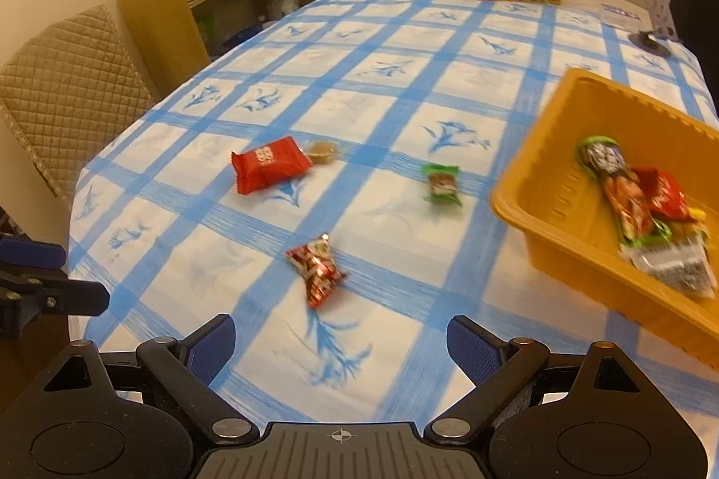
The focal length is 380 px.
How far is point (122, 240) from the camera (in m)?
0.33
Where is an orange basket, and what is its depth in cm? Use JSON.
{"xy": [534, 195], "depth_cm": 21.8}
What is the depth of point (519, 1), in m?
0.57
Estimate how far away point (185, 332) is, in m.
0.25
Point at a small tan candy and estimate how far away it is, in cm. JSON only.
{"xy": [322, 151], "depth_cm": 33.7}
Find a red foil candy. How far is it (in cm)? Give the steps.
Location: (317, 268)
Endpoints: (305, 243), (329, 295)
Apparent size = sqrt((329 - 305)^2 + (295 - 243)^2) = 57 px
Actual size ≈ 4.0 cm
Distance = focal length * actual size / apparent size = 380 * 4.0 / 57 = 26.7 cm
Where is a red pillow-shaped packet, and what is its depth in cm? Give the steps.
Location: (269, 170)
Endpoints: (235, 175), (304, 154)
Apparent size = sqrt((304 - 235)^2 + (175 - 154)^2) = 72 px
Actual size ≈ 6.5 cm
Distance = focal length * actual size / apparent size = 380 * 6.5 / 72 = 34.3 cm
